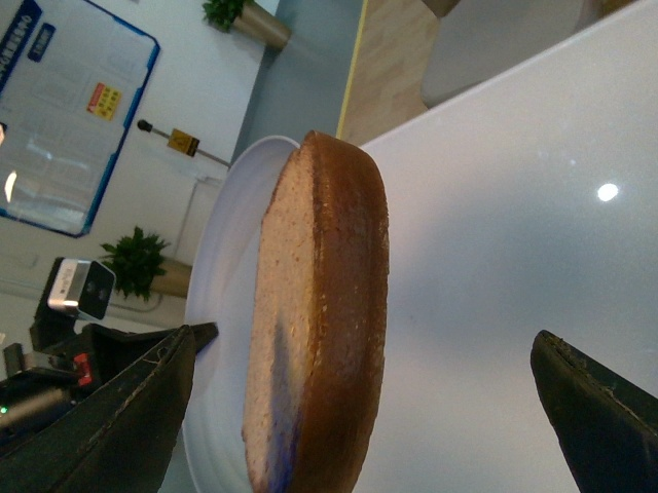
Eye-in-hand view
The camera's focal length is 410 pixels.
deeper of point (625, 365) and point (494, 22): Point (494, 22).
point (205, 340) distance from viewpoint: 29.5 centimetres.
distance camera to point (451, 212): 56.4 centimetres.
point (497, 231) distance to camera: 49.4 centimetres.
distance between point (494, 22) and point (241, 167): 102.1 centimetres.
